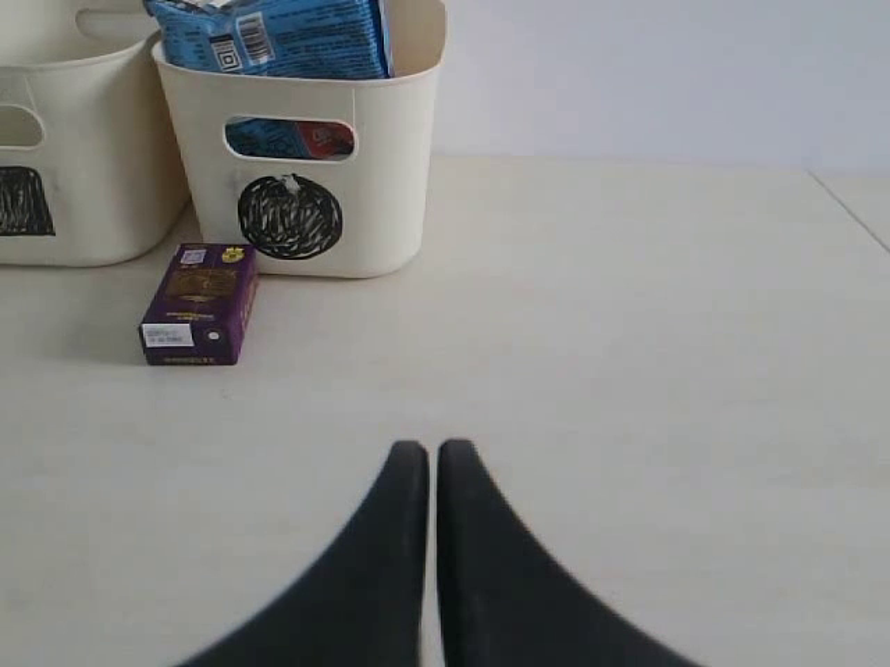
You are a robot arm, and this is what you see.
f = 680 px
Sideways direction for the circle bin at <359, 229> to reach alignment with the gripper, in image terms: right.
If the robot picked up the circle bin at <359, 229>, it would carry it to the dark purple carton at <192, 325> by moving it to the left in the frame.
